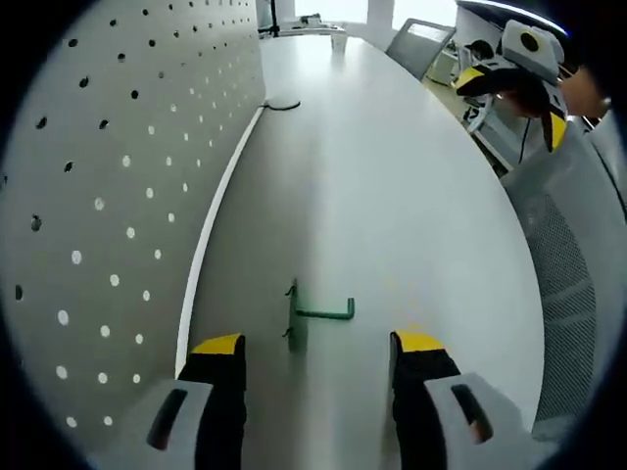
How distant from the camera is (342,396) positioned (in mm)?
104

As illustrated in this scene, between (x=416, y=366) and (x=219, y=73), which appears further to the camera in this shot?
(x=219, y=73)

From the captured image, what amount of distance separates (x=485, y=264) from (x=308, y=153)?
0.698ft

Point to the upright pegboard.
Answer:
(108, 196)

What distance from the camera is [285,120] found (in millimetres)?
245

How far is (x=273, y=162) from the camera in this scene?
201mm

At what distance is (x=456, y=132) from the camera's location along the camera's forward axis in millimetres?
256

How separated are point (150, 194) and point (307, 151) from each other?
16.4 cm

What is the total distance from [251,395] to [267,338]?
0.143 feet

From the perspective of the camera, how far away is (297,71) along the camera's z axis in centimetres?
37.6

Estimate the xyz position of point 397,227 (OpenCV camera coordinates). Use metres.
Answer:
(0.067, -0.010, 0.163)

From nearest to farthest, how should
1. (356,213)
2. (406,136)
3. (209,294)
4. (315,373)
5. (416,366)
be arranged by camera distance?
(416,366)
(315,373)
(209,294)
(356,213)
(406,136)

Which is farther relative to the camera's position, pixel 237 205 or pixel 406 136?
pixel 406 136

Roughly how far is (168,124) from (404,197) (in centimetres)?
19.8

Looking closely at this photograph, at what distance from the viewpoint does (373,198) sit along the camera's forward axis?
17.8cm

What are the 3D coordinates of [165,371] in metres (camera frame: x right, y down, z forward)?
(-0.098, 0.086, 0.086)

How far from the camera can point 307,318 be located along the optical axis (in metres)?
0.129

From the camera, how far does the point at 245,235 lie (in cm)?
15.9
